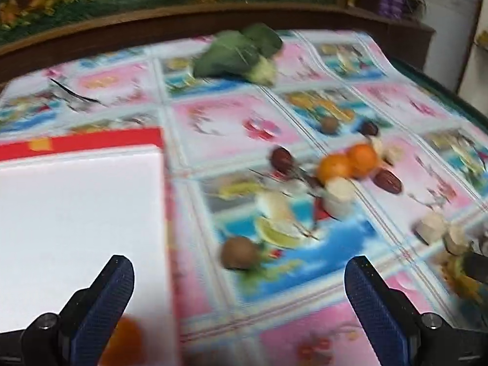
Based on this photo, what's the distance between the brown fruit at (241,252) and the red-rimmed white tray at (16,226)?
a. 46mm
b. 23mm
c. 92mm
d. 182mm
d
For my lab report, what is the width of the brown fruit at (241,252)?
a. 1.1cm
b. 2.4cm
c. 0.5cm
b
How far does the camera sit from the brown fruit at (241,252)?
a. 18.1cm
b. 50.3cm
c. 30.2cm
a
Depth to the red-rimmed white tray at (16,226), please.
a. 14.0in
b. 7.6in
b
